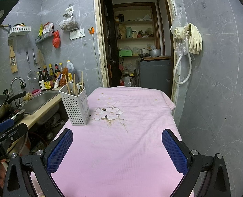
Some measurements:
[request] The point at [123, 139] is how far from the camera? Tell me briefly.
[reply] Approximately 13.5 inches.
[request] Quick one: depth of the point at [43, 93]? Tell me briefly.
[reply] Around 34.1 inches.
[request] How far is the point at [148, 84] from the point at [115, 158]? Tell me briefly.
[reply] Around 46.6 inches.
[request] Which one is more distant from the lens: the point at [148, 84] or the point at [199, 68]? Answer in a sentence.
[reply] The farther one is the point at [148, 84].
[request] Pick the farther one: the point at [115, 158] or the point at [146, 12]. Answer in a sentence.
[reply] The more distant is the point at [146, 12].
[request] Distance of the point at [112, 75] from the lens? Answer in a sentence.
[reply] That's 70.8 inches.
